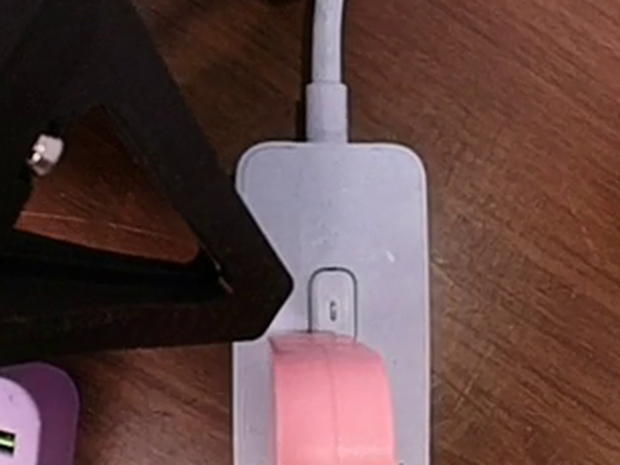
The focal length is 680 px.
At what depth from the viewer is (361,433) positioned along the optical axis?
9.0 cm

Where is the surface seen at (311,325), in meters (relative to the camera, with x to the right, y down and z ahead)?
(0.000, 0.020, 0.150)

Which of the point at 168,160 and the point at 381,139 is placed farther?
the point at 381,139

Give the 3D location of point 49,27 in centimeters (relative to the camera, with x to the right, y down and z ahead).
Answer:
(-3.0, -2.3, 7.3)

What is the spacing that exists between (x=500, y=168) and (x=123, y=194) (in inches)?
4.06

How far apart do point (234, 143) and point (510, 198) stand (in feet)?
0.253

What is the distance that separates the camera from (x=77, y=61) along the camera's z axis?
79 millimetres

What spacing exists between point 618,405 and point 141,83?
0.161 metres

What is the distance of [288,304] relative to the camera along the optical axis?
0.492 feet

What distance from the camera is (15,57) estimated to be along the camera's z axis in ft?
0.234

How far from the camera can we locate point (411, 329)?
0.151m

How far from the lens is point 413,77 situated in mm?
186

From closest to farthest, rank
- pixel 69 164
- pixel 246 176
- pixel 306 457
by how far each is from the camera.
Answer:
pixel 306 457 → pixel 246 176 → pixel 69 164

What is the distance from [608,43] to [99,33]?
166mm

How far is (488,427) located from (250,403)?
0.225 ft

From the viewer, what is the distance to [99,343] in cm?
11.0

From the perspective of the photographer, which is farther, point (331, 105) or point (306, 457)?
point (331, 105)

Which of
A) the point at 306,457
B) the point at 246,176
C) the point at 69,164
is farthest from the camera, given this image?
the point at 69,164

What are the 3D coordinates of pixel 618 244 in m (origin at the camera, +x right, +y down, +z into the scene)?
(0.089, 0.005, 0.185)

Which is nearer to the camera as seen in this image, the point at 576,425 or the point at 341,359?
the point at 341,359

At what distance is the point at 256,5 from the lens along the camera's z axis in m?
0.185

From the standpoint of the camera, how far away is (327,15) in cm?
16.6

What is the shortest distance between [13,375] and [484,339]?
0.393 feet
